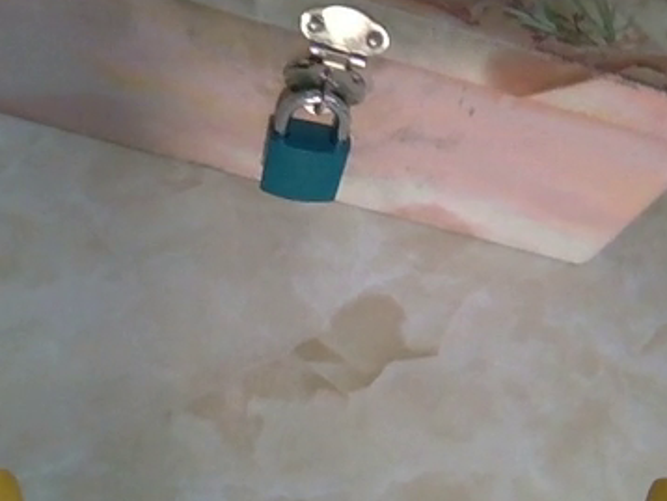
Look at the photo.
point-to-point distance the flat pink illustrated box at column 116, row 73–the pale marbled bench at column 23, row 354 - 85 millimetres
the point at column 97, row 181 distance to camera - 233 millimetres
d(the point at column 207, row 0, the point at column 367, row 259) - 100 millimetres
the flat pink illustrated box at column 116, row 73 camera depth - 215 millimetres
the pale marbled bench at column 23, row 354 camera distance - 198 millimetres
the point at column 366, row 259 z-depth - 245 millimetres
nearer of the point at column 367, row 259 and the point at column 421, row 73 - the point at column 421, row 73
the point at column 207, row 0 z distance from camera - 185 millimetres
